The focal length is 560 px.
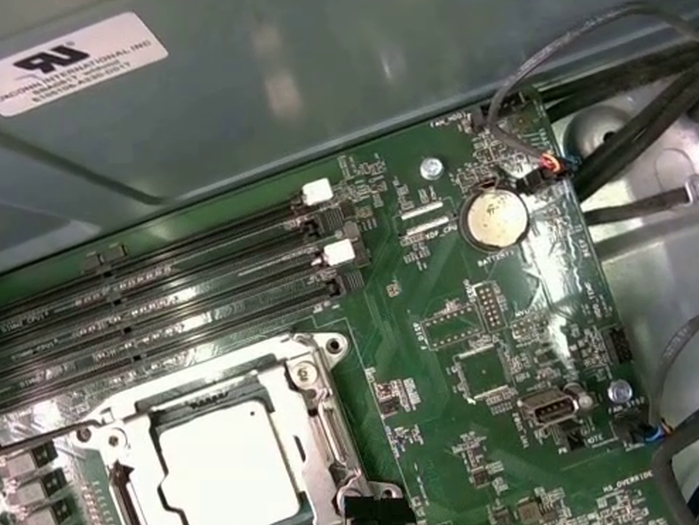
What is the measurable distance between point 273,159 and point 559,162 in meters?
0.090

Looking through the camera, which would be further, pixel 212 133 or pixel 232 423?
pixel 232 423

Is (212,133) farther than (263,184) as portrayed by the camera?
No

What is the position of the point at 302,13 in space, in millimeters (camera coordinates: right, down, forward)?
(-8, -43, 98)

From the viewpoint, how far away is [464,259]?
7.68 inches

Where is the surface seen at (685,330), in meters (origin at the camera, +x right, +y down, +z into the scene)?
(0.124, 0.025, 0.208)

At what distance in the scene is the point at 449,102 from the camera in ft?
0.620

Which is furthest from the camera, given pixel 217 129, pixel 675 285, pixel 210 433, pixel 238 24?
pixel 675 285

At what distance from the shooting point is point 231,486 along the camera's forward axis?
0.185m

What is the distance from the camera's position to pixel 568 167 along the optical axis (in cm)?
18.1

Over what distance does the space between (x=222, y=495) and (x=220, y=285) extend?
2.81 inches

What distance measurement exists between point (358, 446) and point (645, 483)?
0.101 m

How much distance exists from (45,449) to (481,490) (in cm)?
15.4

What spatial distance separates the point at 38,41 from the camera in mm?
77

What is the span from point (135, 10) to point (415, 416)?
15.5 centimetres

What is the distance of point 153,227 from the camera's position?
193 millimetres

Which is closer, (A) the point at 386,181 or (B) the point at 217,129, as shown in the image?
(B) the point at 217,129

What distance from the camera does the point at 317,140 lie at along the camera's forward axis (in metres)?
0.181

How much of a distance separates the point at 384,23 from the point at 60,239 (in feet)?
0.445

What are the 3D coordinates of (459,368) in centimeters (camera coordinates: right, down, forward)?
(3.8, 3.7, 19.4)

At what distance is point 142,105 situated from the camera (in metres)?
0.109

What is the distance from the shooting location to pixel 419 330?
0.194m

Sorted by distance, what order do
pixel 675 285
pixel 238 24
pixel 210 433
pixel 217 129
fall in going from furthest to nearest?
pixel 675 285
pixel 210 433
pixel 217 129
pixel 238 24
